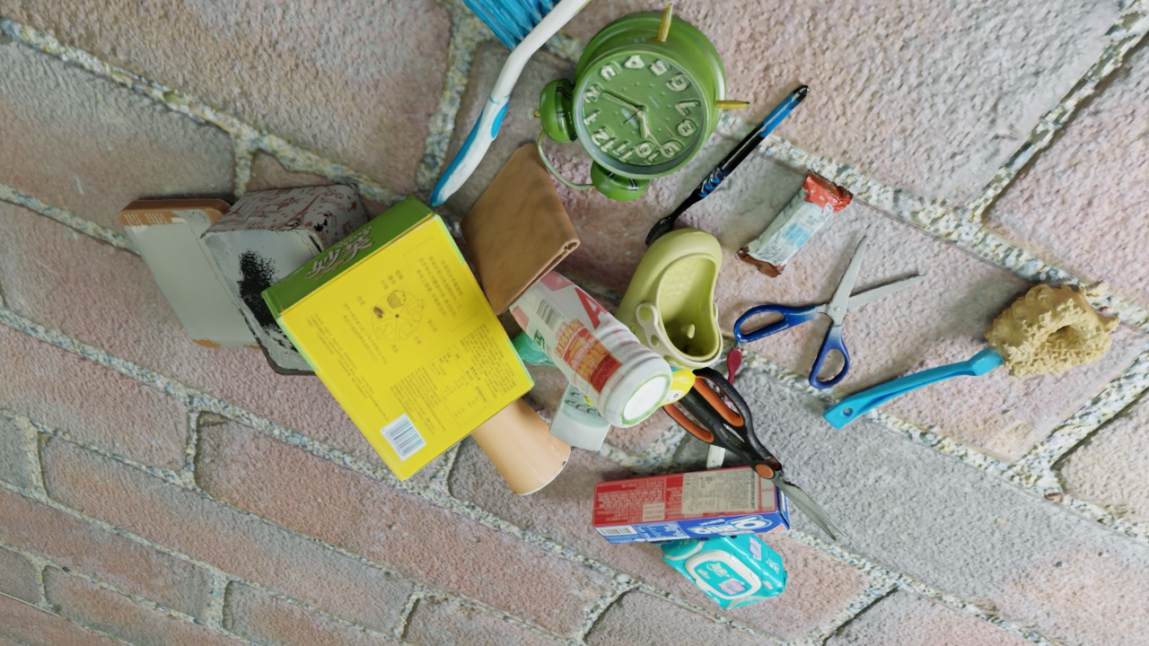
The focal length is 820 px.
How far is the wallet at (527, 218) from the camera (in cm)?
69.6
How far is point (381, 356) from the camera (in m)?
0.70
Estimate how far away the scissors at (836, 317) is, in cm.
72.8
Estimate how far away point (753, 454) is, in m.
0.80
